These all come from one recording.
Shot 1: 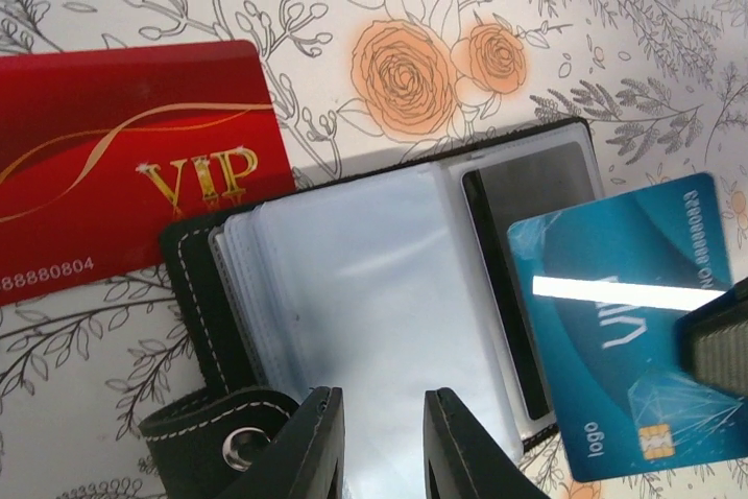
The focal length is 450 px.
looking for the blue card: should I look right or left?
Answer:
right
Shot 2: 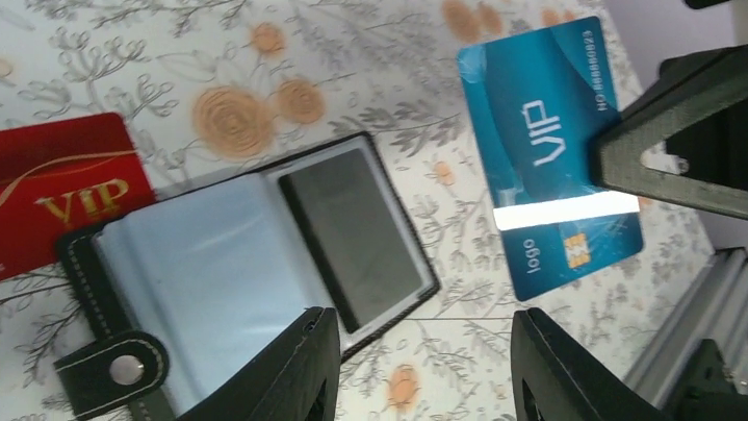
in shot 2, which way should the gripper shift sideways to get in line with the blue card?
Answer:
right
